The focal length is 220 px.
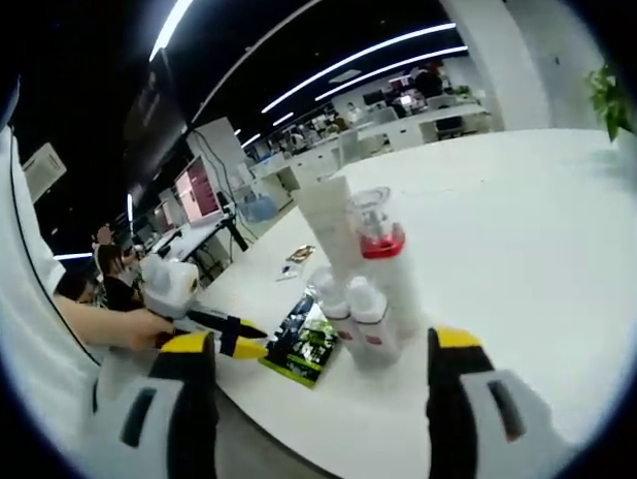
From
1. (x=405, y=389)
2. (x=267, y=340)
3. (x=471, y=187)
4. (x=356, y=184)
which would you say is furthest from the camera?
(x=356, y=184)

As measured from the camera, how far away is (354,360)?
0.731ft

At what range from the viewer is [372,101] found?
4.313m

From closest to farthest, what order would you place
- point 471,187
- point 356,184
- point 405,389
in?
point 405,389
point 471,187
point 356,184

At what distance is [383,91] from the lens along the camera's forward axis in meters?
3.954

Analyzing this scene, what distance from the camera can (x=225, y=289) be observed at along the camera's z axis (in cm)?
53.7

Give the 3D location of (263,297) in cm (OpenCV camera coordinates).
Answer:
(-11.4, 12.0, 42.5)

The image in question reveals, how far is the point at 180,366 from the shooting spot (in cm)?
6.4

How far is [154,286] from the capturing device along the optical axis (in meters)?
0.206

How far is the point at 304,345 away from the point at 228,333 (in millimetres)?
106

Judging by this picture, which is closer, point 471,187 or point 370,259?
point 370,259

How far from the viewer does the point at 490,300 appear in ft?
0.624

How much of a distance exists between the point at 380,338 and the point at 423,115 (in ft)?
10.190

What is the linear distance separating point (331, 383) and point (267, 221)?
3.598 meters

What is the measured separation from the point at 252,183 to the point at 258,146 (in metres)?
2.002

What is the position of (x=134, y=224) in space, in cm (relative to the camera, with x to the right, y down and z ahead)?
(-420.8, -32.2, 360.5)

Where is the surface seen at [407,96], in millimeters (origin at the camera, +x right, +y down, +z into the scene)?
(1894, -3036, 3581)

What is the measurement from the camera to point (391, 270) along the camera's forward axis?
17.6cm

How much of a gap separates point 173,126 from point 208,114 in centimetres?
476.6

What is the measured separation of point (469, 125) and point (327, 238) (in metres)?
3.473

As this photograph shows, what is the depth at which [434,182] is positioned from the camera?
1.694 ft

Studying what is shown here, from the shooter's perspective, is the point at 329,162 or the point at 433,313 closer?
the point at 433,313

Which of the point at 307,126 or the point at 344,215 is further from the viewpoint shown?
the point at 307,126
